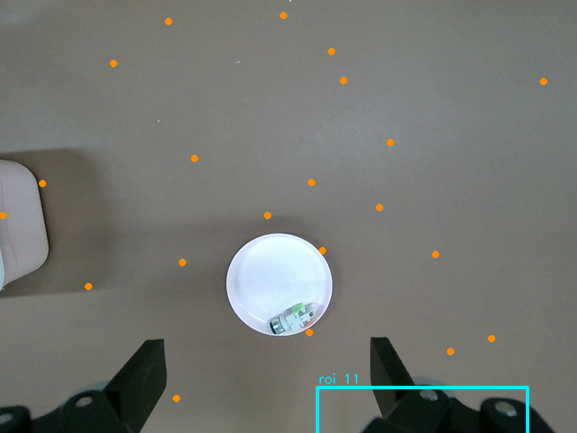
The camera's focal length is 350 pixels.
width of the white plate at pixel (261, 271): 18.6 centimeters.
